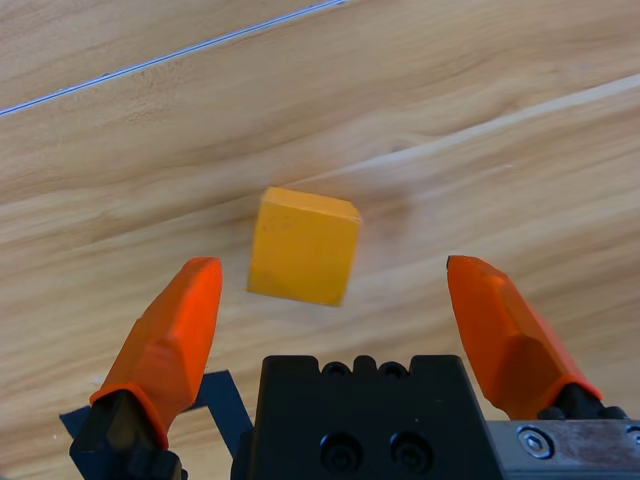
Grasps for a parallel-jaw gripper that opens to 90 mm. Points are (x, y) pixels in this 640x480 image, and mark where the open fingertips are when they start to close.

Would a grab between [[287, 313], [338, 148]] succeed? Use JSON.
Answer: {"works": true}

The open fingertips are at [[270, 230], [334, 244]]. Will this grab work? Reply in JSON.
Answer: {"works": false, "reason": "too_narrow"}

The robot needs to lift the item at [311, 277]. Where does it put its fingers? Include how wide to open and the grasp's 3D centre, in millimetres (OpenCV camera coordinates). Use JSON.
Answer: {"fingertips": [[235, 223], [369, 246]], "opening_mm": 63, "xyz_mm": [-8, -6, 182]}

